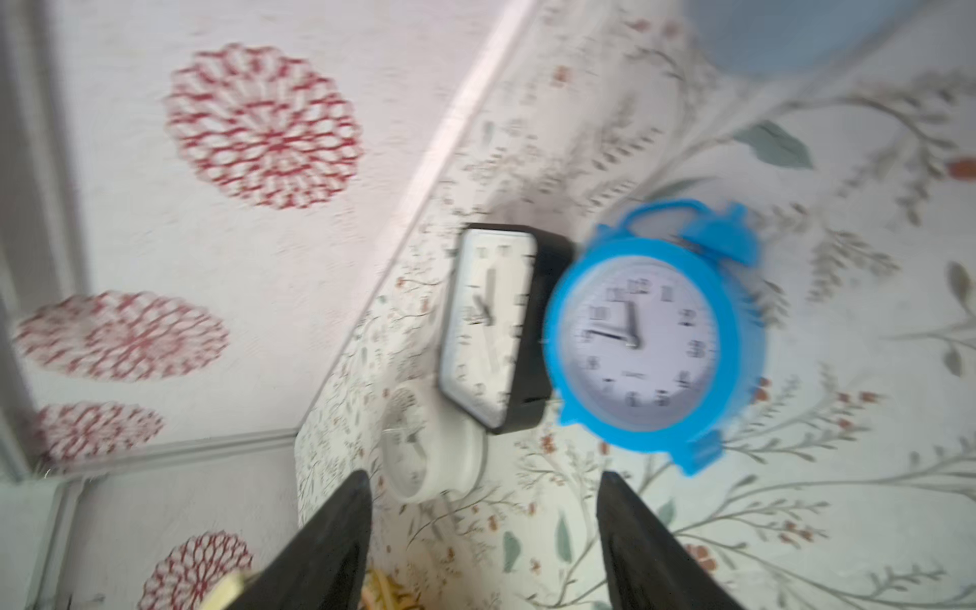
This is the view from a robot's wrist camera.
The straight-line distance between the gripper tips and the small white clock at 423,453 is 0.24 meters.
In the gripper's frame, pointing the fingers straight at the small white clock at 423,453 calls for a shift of 0.06 meters left and 0.17 meters down.
